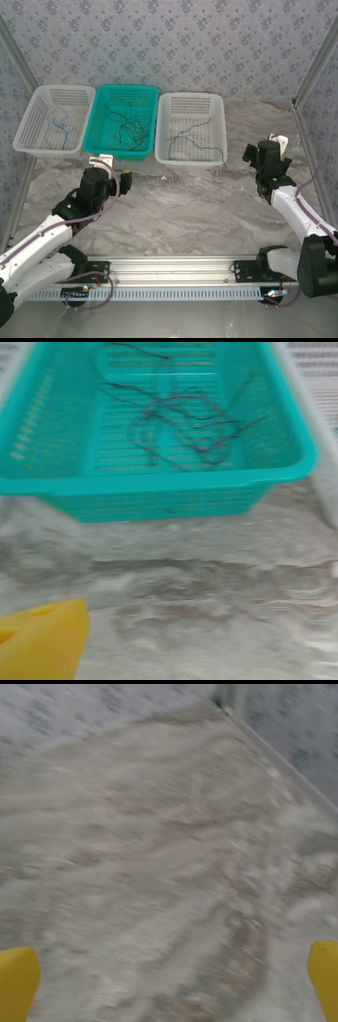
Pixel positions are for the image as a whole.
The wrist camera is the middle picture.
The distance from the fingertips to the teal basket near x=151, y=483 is 4.9 in.
